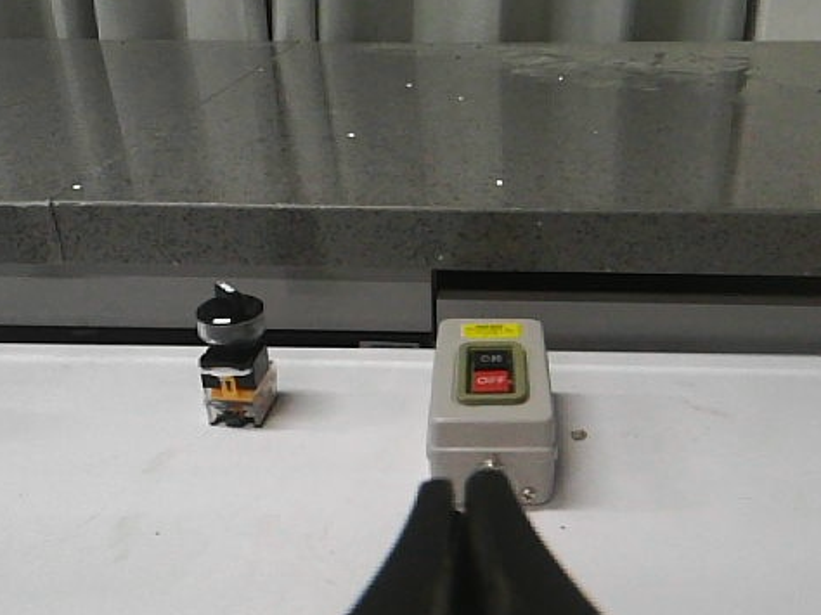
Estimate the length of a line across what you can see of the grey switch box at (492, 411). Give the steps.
Actual size: about 5.5 cm
Edges: (430, 411), (553, 411)
Size in the image = 553 - 430 = 123 px
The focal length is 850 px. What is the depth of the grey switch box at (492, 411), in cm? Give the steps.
Distance = focal length * actual size / size in the image = 850 * 5.5 / 123 = 38.0 cm
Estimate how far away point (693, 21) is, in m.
1.081
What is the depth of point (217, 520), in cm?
39.4
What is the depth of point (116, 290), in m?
0.536
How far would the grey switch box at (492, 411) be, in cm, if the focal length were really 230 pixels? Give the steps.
Distance = focal length * actual size / size in the image = 230 * 5.5 / 123 = 10.3 cm
